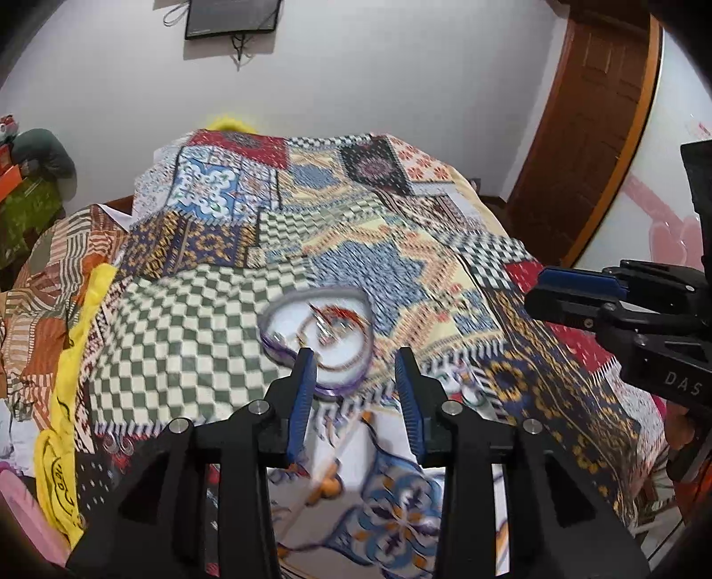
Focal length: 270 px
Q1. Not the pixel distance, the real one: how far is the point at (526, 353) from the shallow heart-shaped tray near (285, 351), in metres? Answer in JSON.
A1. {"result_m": 0.226}

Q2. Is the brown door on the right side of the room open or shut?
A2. The brown door is shut.

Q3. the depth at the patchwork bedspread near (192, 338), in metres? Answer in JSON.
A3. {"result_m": 0.213}

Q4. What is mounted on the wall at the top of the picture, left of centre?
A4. A black screen

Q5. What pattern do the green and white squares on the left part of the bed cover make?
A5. Checkered

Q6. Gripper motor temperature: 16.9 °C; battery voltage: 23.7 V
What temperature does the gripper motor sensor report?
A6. The gripper motor temperature is 16.9 °C.

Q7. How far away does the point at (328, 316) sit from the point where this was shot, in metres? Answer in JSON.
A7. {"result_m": 0.239}

